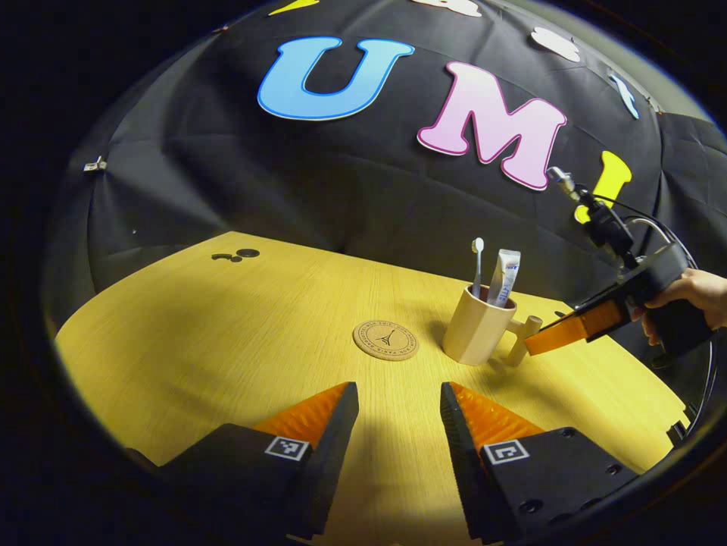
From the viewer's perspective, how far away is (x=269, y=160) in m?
0.480

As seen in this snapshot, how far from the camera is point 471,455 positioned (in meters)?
0.061

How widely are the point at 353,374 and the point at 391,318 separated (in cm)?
14.4

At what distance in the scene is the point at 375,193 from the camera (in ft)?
1.714

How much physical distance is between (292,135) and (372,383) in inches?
21.40

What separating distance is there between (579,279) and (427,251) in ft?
1.907

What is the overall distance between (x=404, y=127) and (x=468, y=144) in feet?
0.479

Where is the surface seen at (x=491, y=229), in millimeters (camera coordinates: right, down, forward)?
(316, -128, 536)

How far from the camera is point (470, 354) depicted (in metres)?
0.270

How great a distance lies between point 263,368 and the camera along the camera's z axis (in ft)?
0.700

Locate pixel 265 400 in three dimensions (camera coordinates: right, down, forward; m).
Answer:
(-0.093, 0.125, 0.175)

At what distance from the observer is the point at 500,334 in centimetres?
26.0

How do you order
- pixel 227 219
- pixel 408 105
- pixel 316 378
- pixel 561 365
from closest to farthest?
pixel 316 378 → pixel 561 365 → pixel 408 105 → pixel 227 219

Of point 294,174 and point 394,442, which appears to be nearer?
point 394,442

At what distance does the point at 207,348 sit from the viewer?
214mm

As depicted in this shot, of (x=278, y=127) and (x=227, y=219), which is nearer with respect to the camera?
(x=278, y=127)

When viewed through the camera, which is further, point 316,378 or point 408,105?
point 408,105

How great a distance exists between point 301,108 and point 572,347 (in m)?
0.826

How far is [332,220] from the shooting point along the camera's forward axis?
0.573m

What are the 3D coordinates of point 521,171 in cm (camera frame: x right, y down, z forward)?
(36.3, -28.3, 44.1)

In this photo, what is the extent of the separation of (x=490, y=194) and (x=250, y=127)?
600 millimetres

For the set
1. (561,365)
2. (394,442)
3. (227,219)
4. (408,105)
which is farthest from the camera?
(227,219)

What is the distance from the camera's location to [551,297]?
64.2cm
